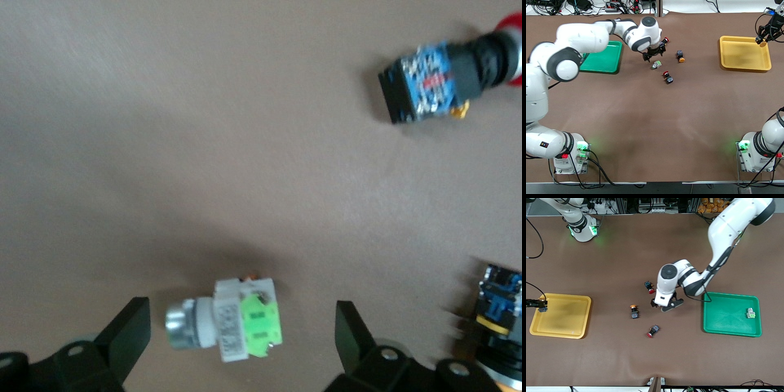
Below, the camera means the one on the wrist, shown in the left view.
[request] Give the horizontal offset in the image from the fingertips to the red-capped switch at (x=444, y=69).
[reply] 10.1 cm right
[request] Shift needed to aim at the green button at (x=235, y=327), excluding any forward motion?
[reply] 0.4 cm left, then 0.5 cm down
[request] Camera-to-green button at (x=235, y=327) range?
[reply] 16.5 cm
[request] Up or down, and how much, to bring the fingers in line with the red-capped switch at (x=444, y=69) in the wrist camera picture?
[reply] 12.7 cm up
